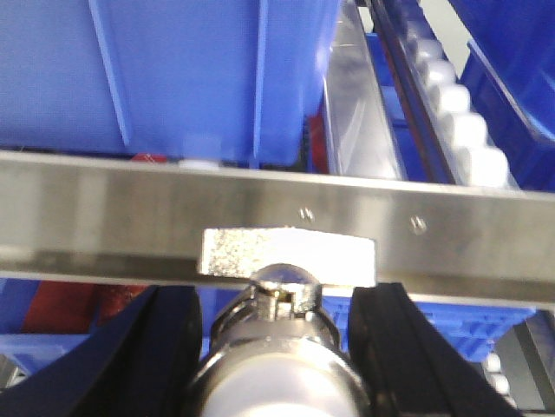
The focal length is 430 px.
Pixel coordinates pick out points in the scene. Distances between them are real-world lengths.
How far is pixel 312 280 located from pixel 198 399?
3.8cm

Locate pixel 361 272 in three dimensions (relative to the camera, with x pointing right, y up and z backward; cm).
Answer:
(2.4, -2.1, -10.8)

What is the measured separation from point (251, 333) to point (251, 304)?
0.01 m

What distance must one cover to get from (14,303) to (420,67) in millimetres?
732

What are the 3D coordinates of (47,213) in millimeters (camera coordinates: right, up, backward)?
(-121, -13, -236)

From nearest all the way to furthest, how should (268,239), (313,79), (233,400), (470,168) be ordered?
(233,400) → (268,239) → (313,79) → (470,168)

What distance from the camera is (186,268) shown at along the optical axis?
24.9cm

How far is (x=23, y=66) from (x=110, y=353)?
206 mm

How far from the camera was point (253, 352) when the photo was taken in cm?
8.5

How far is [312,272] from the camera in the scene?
4.25 inches

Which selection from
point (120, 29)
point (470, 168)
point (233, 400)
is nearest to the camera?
point (233, 400)

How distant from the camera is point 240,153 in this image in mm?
279

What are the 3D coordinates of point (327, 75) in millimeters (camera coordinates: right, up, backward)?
(41, 79, -300)

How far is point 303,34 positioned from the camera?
21.8 centimetres

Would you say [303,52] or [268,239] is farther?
[303,52]

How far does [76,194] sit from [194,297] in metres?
0.15

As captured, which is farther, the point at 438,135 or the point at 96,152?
the point at 438,135

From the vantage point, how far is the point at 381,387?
0.07 meters

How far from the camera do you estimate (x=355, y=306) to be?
4.01 inches

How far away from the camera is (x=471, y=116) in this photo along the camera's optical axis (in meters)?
0.32

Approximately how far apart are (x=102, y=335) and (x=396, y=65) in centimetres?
38.3

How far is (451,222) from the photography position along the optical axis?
0.24 metres

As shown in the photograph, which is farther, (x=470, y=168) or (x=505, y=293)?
(x=470, y=168)
